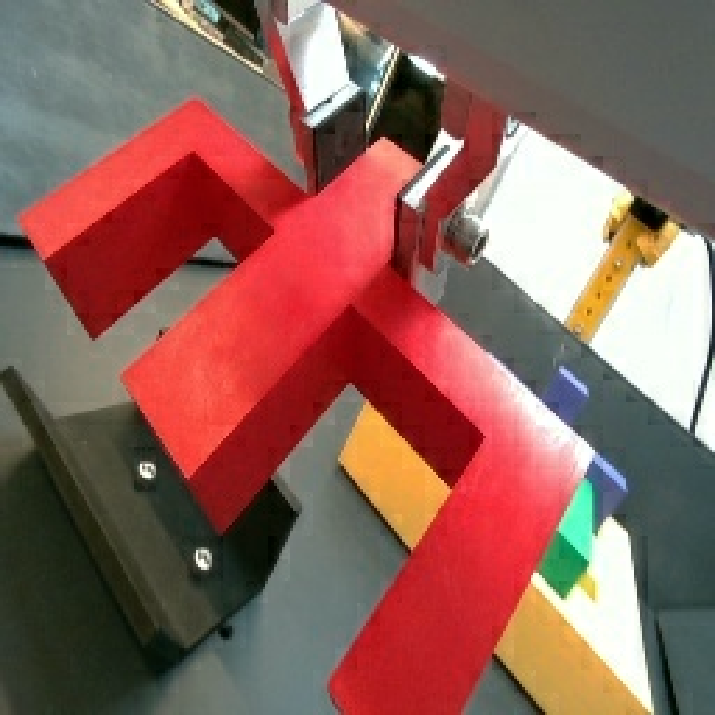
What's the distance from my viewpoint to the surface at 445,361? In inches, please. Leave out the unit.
4.2
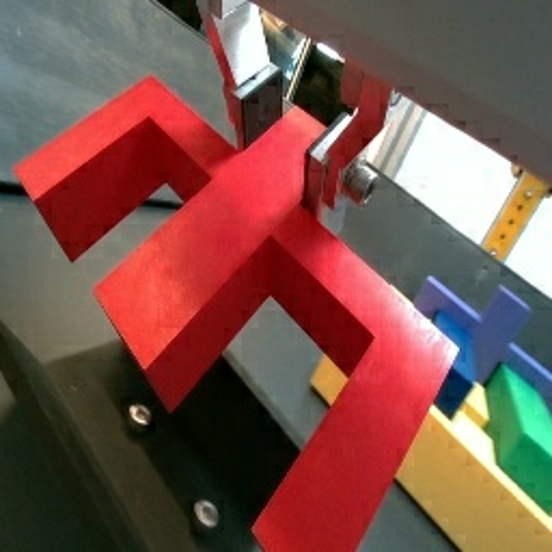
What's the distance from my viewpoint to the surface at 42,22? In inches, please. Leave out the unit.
11.8
